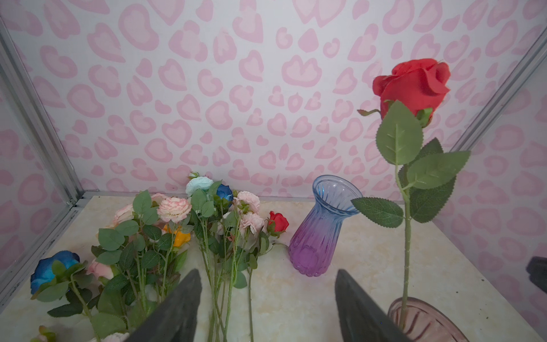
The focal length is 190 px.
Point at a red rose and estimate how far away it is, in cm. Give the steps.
Location: (414, 84)
Edge pixels: (408, 61), (417, 112)
Apparent size = √((417 - 408)² + (112 - 61)²) = 52 px
Physical size ≈ 4.7 cm
Depth = focal length × physical size / apparent size = 190 × 4.7 / 52 = 17.2 cm
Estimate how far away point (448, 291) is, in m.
0.489
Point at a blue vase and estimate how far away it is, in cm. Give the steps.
Location: (312, 246)
Edge pixels: (305, 274), (343, 179)
Apparent size = √((343 - 305)² + (274 - 179)²) = 102 px
Physical size ≈ 22.5 cm
Depth = focal length × physical size / apparent size = 190 × 22.5 / 102 = 41.9 cm
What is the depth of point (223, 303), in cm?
39.2
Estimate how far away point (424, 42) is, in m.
0.465
